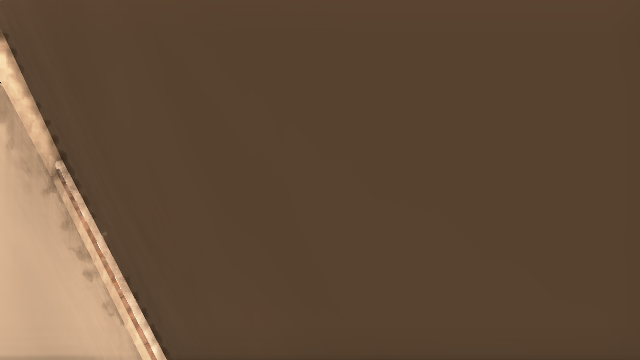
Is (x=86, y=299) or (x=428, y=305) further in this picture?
(x=86, y=299)

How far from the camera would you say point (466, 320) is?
7.2 centimetres

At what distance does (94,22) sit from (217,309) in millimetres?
196

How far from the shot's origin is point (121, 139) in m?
0.294

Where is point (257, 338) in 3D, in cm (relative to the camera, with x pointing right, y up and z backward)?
(-3.5, -8.8, -20.6)

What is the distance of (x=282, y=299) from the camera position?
0.149 meters

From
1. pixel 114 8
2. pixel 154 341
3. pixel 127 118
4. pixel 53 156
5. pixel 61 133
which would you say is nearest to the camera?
pixel 114 8

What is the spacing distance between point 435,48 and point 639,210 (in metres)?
0.032

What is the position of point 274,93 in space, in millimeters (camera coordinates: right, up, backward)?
(-11, 22, -93)

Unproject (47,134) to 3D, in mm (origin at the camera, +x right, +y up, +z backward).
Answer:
(-1354, 226, -1854)

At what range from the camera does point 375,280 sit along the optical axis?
9.1 cm

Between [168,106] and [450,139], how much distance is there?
0.141 meters

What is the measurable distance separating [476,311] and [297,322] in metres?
0.092

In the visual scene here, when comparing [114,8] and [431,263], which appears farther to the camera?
[114,8]

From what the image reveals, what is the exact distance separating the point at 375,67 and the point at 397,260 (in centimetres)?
4.1

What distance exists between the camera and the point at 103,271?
1.847 metres

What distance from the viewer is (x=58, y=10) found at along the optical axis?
0.285m

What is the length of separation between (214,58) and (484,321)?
0.098 metres

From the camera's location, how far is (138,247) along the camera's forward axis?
1.803ft

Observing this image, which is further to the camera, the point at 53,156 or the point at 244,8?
the point at 53,156

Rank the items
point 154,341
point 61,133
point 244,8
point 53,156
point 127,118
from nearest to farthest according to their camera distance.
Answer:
1. point 244,8
2. point 127,118
3. point 61,133
4. point 154,341
5. point 53,156

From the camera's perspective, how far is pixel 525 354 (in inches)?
2.52

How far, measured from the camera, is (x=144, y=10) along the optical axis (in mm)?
141
